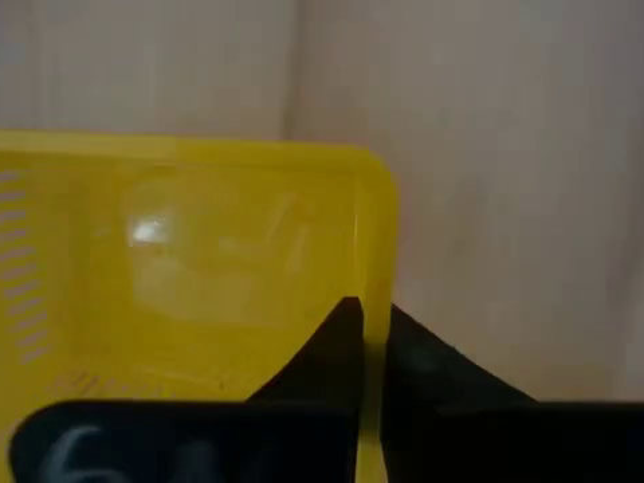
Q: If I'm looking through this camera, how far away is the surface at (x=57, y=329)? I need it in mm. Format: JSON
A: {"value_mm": 171}
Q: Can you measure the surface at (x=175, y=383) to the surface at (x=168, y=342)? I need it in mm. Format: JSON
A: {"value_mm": 16}
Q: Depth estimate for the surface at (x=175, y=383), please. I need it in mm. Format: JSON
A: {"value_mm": 173}
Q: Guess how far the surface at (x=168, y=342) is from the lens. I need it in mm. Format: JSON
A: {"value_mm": 176}
